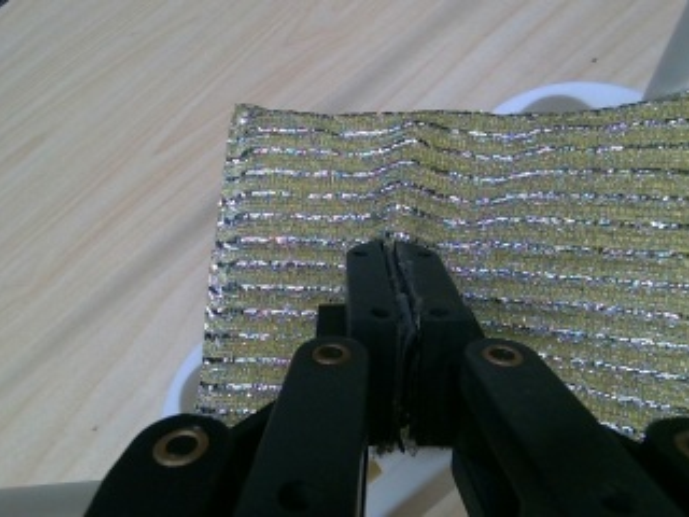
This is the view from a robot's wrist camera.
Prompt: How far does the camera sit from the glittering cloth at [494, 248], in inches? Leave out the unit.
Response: 4.9

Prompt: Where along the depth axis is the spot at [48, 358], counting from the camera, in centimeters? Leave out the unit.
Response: 17.5

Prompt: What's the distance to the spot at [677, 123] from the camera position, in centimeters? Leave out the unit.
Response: 11.5

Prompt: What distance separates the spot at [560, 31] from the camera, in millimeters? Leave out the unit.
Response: 170

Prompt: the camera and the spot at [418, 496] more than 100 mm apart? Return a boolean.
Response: True

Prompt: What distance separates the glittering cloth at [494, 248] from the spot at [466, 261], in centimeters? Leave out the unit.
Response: 0.8

